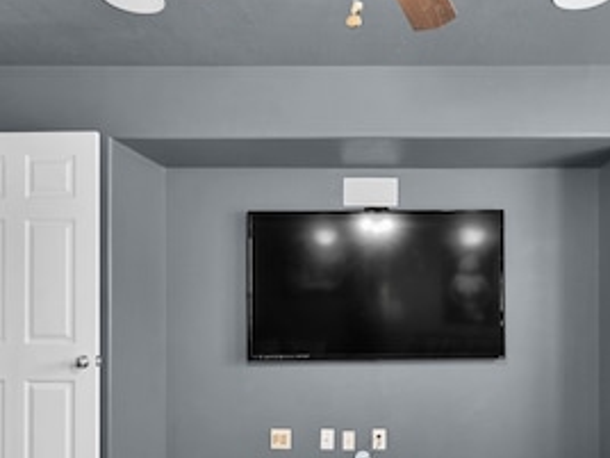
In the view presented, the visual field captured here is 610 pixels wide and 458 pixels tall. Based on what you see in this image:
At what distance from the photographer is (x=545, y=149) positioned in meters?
3.26

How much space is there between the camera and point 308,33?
113 inches

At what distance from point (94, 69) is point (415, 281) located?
2.09 metres

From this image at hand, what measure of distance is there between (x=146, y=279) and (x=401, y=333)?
154cm

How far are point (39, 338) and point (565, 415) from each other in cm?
299

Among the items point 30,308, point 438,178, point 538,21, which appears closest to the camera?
point 538,21

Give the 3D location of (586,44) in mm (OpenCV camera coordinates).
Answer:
(1346, -866, 2850)

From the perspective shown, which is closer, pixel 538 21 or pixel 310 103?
pixel 538 21

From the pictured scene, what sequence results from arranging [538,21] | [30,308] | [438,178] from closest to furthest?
[538,21] → [30,308] → [438,178]

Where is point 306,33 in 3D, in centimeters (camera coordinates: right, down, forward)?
(3, -87, 288)

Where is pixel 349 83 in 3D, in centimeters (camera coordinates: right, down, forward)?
(25, -74, 324)

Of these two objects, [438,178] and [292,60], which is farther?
[438,178]

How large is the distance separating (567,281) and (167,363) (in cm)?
255

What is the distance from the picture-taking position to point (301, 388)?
3.75 metres

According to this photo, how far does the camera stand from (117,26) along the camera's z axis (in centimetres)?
294

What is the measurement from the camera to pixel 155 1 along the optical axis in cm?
267

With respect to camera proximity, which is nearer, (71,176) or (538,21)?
(538,21)

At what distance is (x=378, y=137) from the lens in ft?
10.6

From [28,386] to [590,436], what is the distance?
125 inches

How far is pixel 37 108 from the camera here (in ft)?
11.4

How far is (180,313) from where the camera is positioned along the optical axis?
3895mm

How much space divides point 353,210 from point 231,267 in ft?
2.77

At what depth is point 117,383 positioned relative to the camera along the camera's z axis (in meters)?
3.31
